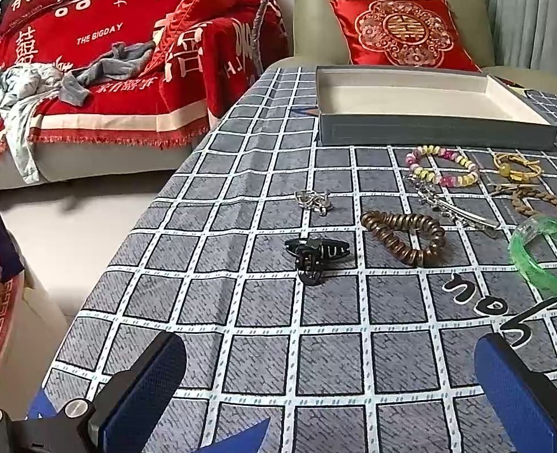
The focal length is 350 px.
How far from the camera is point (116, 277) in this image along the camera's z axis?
0.766 ft

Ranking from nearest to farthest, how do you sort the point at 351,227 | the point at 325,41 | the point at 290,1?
the point at 351,227 → the point at 325,41 → the point at 290,1

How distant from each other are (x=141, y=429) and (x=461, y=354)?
6.28 inches

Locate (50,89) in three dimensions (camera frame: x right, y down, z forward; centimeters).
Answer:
(-106.8, -61.7, 125.0)

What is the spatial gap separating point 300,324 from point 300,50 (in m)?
1.19

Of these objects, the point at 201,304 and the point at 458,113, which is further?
the point at 458,113

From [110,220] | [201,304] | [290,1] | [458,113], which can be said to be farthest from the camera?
[290,1]

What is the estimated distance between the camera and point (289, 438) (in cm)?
14.1

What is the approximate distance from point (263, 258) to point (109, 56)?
1303 mm

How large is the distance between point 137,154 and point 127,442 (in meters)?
1.21

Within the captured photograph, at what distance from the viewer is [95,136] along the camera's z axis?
1086 millimetres

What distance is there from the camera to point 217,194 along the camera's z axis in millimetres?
308

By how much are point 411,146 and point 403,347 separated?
0.783ft

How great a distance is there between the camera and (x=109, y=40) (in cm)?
142.2

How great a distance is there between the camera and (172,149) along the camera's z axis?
1107 millimetres

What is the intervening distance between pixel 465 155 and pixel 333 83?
0.845 ft

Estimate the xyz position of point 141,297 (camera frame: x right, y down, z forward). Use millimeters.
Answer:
(-94, 47, 220)

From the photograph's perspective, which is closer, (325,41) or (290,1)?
(325,41)

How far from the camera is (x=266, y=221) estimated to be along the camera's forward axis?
0.880 feet

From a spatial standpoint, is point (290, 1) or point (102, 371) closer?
point (102, 371)

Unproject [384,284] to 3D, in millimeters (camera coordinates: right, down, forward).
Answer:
(65, 36, 205)

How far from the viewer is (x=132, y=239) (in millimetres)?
267

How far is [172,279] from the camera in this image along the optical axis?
232 millimetres
